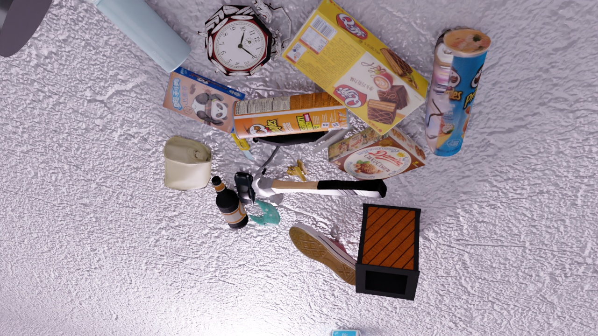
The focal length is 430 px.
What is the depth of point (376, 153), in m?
0.86
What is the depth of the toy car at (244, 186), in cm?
109.3
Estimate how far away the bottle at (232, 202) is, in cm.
112.8
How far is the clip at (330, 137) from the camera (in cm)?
89.8
